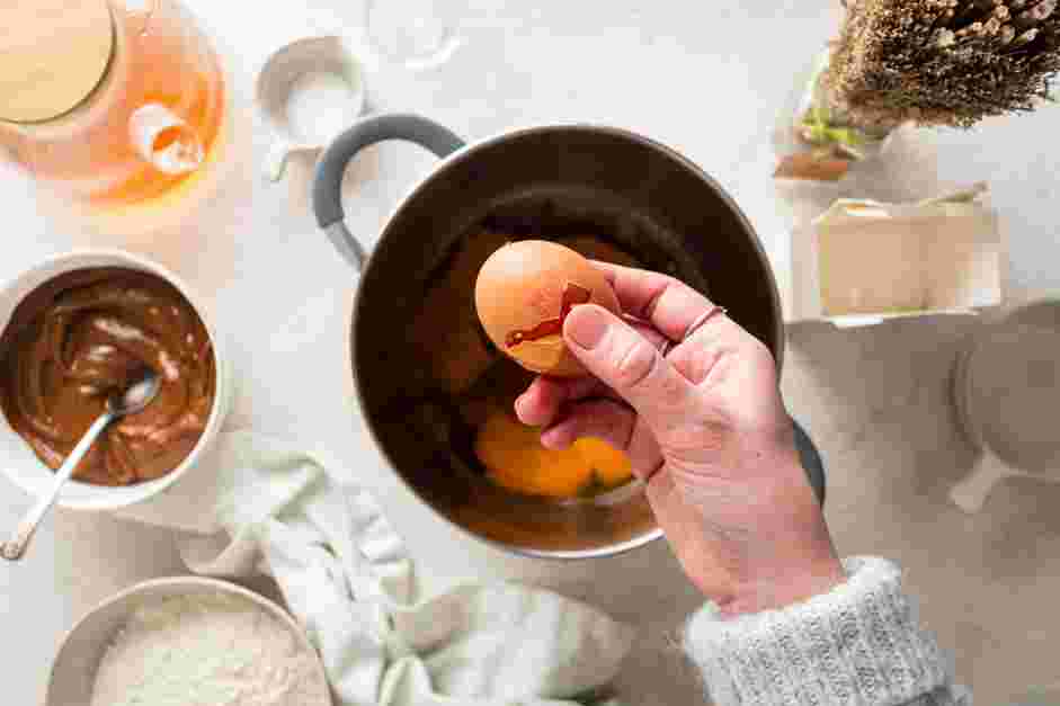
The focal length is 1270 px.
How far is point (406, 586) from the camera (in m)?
0.574
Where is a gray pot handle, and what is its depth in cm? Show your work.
Location: (349, 151)
Edges: (317, 224), (417, 115)
Size in the image = sqrt((417 - 317)^2 + (224 - 115)^2) = 148 px
True size: about 6.0 cm
Depth = focal length * true size / size in the image = 1270 * 6.0 / 148 = 51.5 cm
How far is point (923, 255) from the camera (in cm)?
53.7
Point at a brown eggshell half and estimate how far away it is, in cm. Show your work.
Location: (535, 300)
Edges: (530, 240), (543, 373)
Size in the image = sqrt((543 - 530)^2 + (373 - 240)^2) = 134 px
True size: about 4.7 cm
Depth = focal length * true size / size in the image = 1270 * 4.7 / 134 = 44.5 cm
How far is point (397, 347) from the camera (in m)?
0.561
